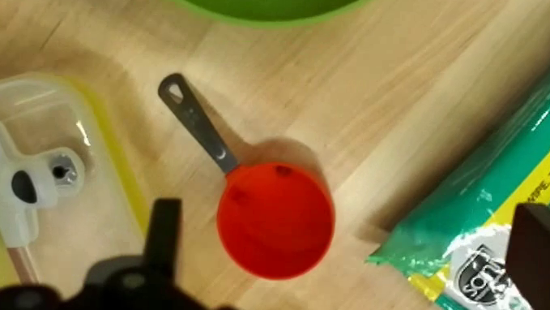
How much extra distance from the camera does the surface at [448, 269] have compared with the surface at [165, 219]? 8.6 inches more distance.
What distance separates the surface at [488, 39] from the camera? Approximately 14.8 inches.
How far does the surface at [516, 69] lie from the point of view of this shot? 15.0 inches from the camera.
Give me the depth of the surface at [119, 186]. The surface at [119, 186] sits about 13.5 inches away.
